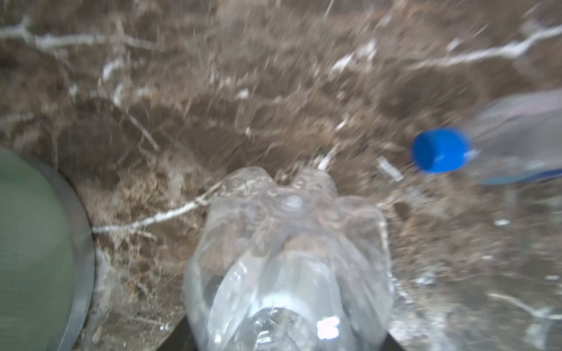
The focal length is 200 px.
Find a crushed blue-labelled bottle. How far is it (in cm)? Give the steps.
Location: (504, 148)
Endpoints: (484, 105), (494, 184)
Size in the image = sqrt((494 - 484)^2 + (184 - 105)^2) = 80 px
Real size ≈ 5.4 cm
Distance from the camera = focal length * real size / size in the image = 200 * 5.4 / 80 = 13.5 cm
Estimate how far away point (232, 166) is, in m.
0.18
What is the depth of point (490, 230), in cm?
16.9
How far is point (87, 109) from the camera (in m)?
0.18
